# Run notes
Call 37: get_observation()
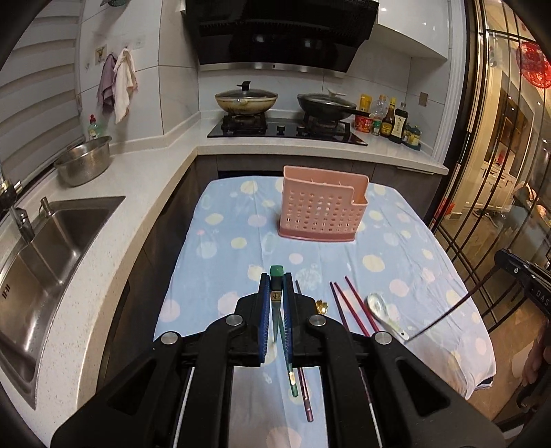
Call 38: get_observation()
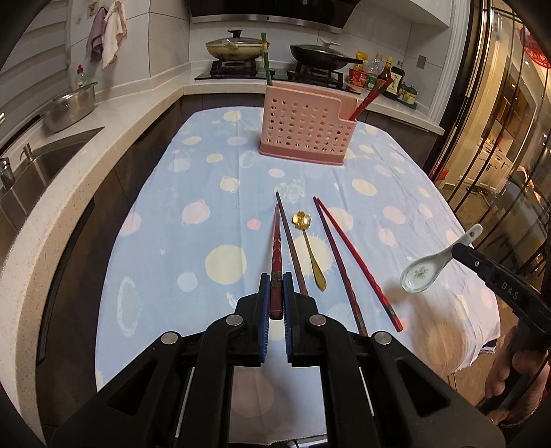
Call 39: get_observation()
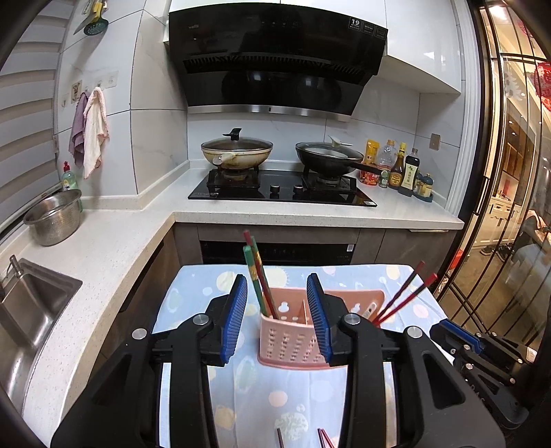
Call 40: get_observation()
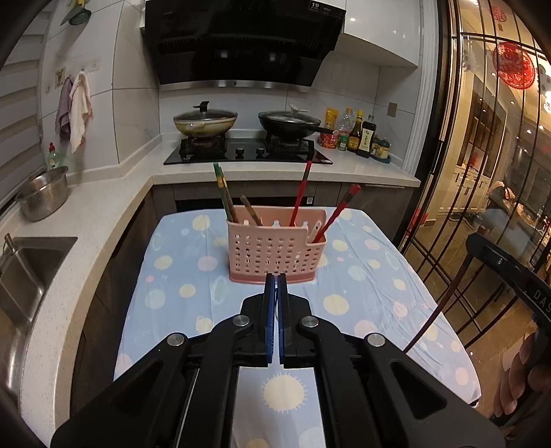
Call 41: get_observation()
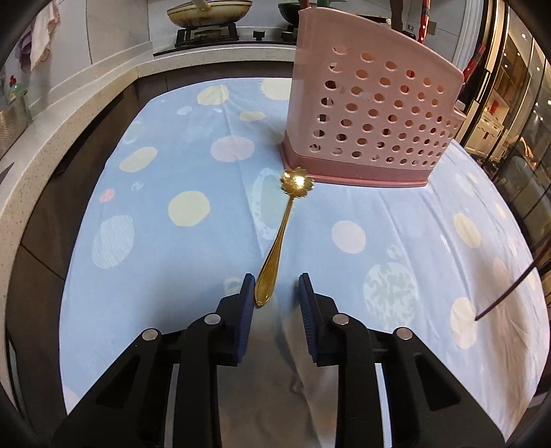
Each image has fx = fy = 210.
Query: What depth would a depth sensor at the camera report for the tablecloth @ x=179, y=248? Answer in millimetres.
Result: about 134 millimeters
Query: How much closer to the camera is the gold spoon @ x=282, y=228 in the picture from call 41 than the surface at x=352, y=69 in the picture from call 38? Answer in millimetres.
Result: 827 millimeters
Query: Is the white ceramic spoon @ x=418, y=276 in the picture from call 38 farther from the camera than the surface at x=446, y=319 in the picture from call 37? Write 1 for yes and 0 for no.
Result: 0
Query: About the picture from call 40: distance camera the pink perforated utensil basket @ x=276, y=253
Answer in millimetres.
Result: about 382 millimeters
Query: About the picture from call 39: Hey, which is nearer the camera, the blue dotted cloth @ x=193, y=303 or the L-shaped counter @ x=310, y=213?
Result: the blue dotted cloth
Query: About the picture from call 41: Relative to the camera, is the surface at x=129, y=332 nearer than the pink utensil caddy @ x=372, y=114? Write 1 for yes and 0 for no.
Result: 1
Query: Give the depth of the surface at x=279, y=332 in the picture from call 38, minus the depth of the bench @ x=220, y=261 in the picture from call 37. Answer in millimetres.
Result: -207 millimeters
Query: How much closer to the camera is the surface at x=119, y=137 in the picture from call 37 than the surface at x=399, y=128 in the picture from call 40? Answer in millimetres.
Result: 366 millimeters
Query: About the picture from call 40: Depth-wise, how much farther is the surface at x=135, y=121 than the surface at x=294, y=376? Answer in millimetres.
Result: about 452 millimeters
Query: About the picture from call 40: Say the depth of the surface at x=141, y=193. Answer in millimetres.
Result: about 596 millimeters
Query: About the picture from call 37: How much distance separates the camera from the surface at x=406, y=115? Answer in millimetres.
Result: about 975 millimeters
